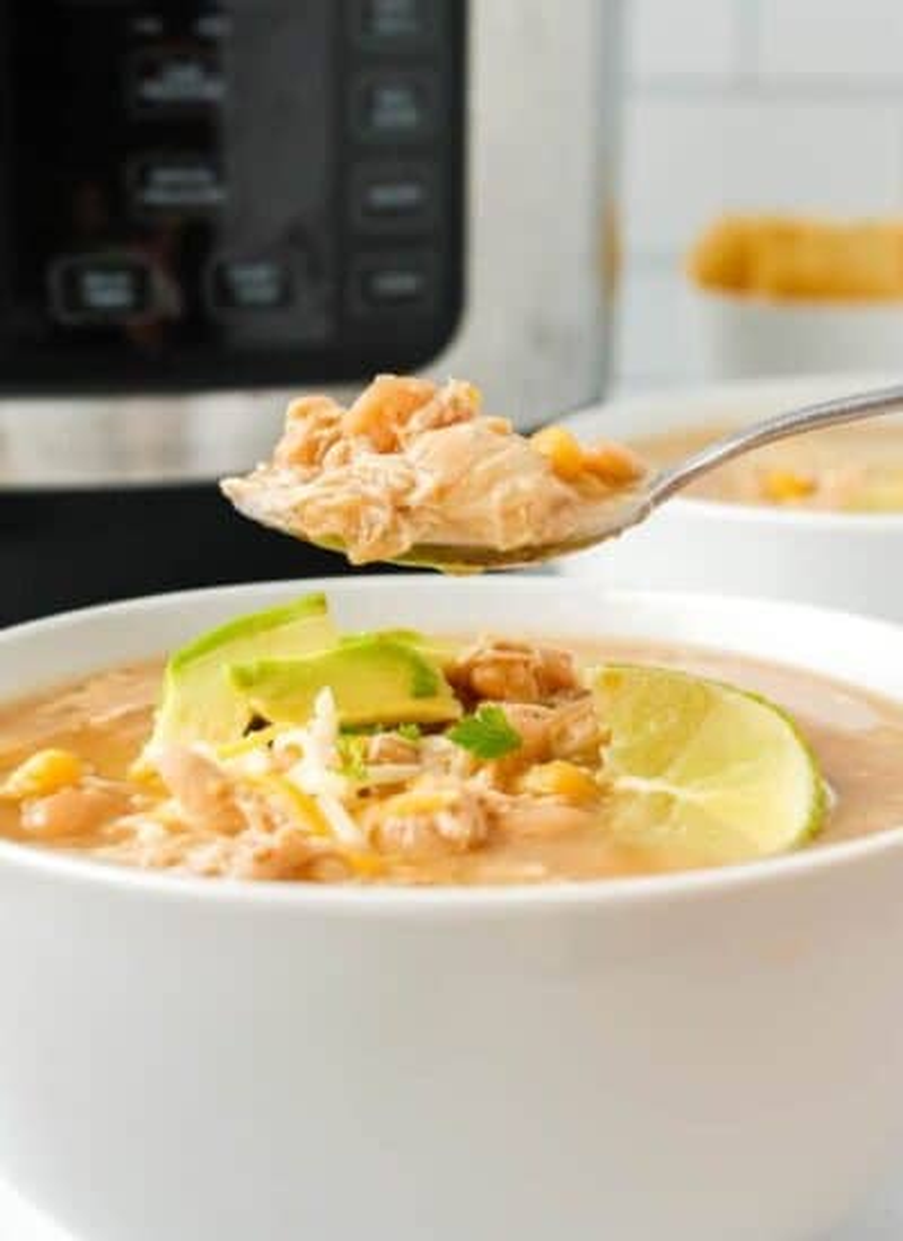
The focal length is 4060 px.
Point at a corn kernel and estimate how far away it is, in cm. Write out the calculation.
Location: (560, 781)
Edge pixels: (524, 777), (599, 788)
Span in pixels = sqrt((599 - 524)^2 + (788 - 777)^2) = 76 px
Real span ≈ 1.1 cm
Distance = focal length * real span / span in pixels = 4060 * 1.1 / 76 = 58.8 cm
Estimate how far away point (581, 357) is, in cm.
87.8
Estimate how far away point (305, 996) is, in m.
0.54
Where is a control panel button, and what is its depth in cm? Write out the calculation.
Location: (100, 289)
Edge pixels: (50, 289), (152, 289)
Span in pixels = 152 - 50 = 102 px
Real span ≈ 2.0 cm
Distance = focal length * real span / span in pixels = 4060 * 2.0 / 102 = 79.6 cm
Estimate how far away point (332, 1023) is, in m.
0.54
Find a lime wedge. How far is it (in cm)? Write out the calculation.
Location: (703, 768)
Edge pixels: (597, 702), (813, 833)
Span in pixels = sqrt((813 - 597)^2 + (833 - 702)^2) = 253 px
Real span ≈ 3.8 cm
Distance = focal length * real span / span in pixels = 4060 * 3.8 / 253 = 61.0 cm
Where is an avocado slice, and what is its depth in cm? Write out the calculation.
Location: (351, 682)
Edge pixels: (231, 680), (450, 687)
Span in pixels = sqrt((450 - 231)^2 + (687 - 680)^2) = 219 px
Real span ≈ 3.5 cm
Distance = focal length * real span / span in pixels = 4060 * 3.5 / 219 = 64.9 cm
